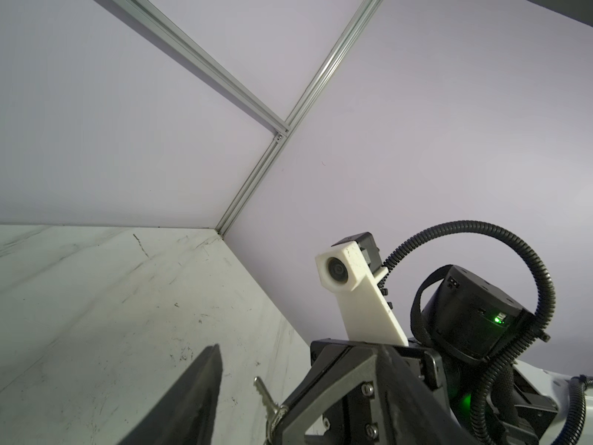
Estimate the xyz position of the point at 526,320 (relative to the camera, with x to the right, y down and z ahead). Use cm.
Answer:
(16.3, 6.5, 17.4)

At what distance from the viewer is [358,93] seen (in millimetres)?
720

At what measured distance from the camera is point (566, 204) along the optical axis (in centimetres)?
53.6

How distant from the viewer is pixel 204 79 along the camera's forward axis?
1.704 ft

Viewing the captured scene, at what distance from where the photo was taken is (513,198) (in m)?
0.573

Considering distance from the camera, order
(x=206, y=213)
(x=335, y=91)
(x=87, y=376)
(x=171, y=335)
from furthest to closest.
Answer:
(x=206, y=213) > (x=335, y=91) > (x=171, y=335) > (x=87, y=376)

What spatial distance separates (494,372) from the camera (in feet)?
0.584

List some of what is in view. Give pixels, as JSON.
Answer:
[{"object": "small silver key", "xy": [263, 392]}]

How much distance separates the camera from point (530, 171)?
0.561 meters

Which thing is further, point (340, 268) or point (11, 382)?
point (11, 382)

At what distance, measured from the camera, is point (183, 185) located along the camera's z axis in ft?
2.171

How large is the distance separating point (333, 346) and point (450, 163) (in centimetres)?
61.5

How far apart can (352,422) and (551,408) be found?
0.644 feet

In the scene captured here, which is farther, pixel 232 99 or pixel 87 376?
pixel 232 99

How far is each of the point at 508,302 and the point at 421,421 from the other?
0.557 ft

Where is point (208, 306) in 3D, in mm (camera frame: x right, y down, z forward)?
(-196, 172, 562)

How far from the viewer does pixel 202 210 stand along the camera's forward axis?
77.7 cm

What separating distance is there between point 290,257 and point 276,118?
0.391m
